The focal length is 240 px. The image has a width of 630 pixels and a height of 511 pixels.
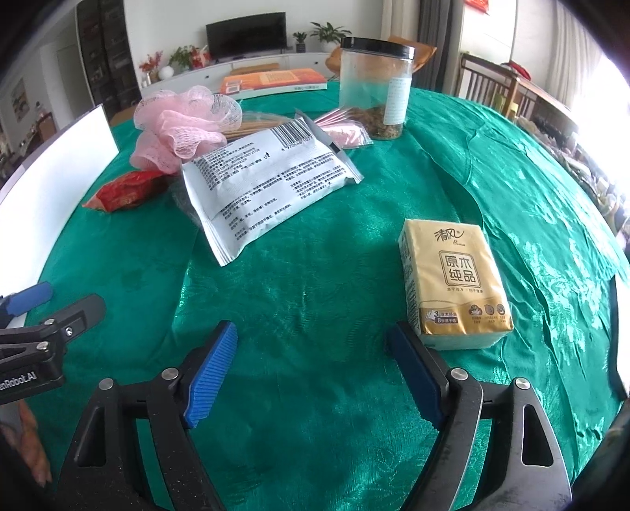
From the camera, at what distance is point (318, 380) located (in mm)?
104

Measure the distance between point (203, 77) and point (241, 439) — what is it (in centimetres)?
299.0

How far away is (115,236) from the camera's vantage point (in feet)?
0.547

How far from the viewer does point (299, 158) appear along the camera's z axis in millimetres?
164

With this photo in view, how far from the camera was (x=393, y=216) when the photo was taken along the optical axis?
0.168 meters

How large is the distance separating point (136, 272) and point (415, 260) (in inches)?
7.17

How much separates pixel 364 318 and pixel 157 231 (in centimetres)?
16.6

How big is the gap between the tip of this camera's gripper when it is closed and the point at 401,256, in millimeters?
69

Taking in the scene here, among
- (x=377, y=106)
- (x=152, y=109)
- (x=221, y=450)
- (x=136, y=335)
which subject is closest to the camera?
(x=221, y=450)

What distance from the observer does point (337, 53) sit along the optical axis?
149.8 centimetres

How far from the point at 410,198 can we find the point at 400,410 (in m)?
0.155

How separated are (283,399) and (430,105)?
1.690ft

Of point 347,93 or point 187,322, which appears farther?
point 347,93

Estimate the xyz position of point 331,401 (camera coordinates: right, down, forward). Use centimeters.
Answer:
(0.9, 6.5, 9.8)

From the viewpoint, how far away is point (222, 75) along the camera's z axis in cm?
192.3

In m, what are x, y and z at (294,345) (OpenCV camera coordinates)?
(-0.008, 0.042, 0.115)

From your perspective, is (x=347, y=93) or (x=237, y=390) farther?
(x=347, y=93)

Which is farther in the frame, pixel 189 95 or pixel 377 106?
pixel 377 106

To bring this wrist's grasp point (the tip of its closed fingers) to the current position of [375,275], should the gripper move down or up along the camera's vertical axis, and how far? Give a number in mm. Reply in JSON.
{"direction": "up", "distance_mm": 27}

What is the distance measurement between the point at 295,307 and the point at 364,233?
6.8cm

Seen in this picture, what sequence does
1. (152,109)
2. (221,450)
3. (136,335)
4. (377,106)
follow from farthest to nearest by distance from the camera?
1. (377,106)
2. (152,109)
3. (136,335)
4. (221,450)

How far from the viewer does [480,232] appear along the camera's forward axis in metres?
0.123

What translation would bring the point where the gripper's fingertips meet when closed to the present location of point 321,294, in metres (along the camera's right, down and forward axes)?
(0.005, -0.018, 0.003)

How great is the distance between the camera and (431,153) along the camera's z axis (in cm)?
22.6

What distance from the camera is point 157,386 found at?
2.36 inches

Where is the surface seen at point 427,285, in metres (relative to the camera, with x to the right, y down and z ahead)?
(0.055, 0.012, 0.105)

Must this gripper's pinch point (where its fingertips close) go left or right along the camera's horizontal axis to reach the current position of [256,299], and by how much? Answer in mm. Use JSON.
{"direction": "left", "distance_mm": 31}
